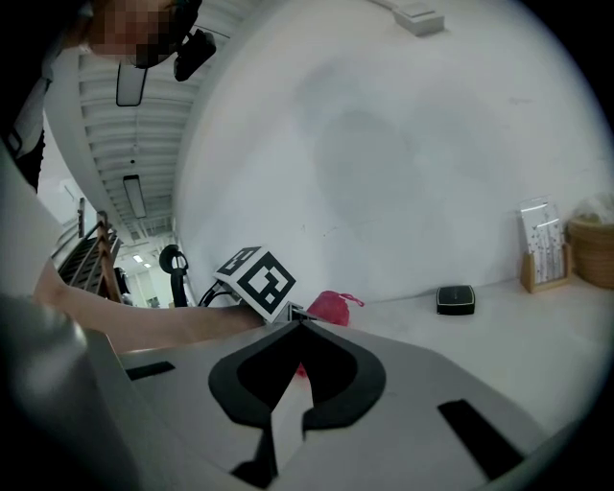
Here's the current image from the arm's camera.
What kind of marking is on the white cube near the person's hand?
Black-and-white square fiducial-style markers
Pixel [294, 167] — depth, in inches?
14.2 inches or so.
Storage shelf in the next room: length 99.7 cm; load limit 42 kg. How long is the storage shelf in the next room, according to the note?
The note gives the storage shelf's length as 99.7 cm.
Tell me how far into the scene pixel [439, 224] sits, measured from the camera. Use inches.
The camera is 8.0 inches from pixel [439, 224].
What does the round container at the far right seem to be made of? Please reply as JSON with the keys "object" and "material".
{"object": "round container at the far right", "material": "woven wicker or a similar natural fibre"}
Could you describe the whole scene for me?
This is a wide, fisheye-style view past a gripper with dark jaws, looking over a white surface against a pale wall. A small red item, a little black object and a few things at the right edge sit on the surface, while a person's arm reaches in from the left. Behind the person there is a room with a white ribbed ceiling and long light fixtures.
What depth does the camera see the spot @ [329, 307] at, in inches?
That's 9.8 inches.
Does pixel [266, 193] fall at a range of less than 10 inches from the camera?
No
